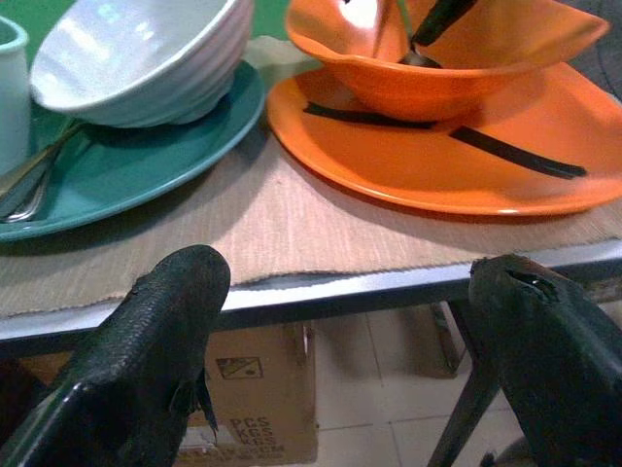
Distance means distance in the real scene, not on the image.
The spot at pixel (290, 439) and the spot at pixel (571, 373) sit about 65 cm from each other.
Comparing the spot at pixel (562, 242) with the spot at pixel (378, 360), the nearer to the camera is the spot at pixel (562, 242).
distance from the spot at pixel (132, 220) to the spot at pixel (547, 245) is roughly 19 cm
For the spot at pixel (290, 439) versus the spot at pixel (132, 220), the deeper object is the spot at pixel (290, 439).
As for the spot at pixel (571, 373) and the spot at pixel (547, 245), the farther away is the spot at pixel (547, 245).
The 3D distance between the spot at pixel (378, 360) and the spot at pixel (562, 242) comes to 71 cm.
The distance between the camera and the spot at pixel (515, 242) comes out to 17 cm.
